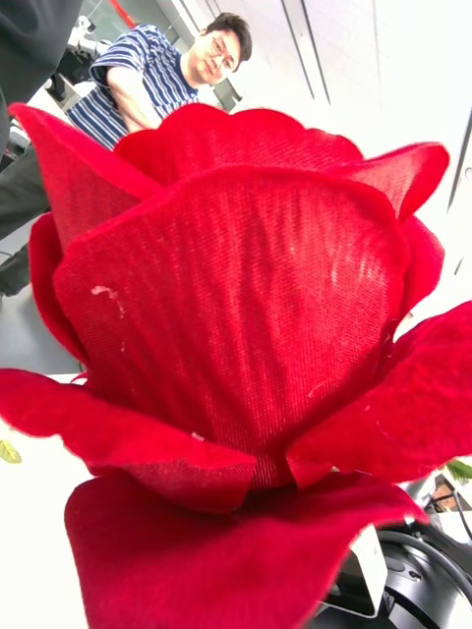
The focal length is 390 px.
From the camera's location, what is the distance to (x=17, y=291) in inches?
81.97

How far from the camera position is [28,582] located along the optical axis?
17.01 inches

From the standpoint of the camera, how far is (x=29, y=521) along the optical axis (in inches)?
18.92

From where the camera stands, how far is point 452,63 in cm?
247.3

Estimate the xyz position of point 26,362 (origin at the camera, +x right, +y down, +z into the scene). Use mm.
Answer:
(-1015, 232, 1873)

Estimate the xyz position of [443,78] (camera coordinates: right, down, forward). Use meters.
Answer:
(1.445, -1.632, 2.623)

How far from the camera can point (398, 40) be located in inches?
105.22

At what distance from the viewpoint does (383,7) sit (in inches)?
101.23

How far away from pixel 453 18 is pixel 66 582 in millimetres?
3122

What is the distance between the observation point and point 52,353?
207.6 centimetres

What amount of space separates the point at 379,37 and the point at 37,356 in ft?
10.351

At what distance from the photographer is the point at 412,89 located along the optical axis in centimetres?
292.7

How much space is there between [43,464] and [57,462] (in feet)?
0.075

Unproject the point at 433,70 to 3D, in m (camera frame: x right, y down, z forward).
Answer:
(1.379, -1.697, 2.639)

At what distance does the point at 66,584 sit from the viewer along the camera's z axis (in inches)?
18.13
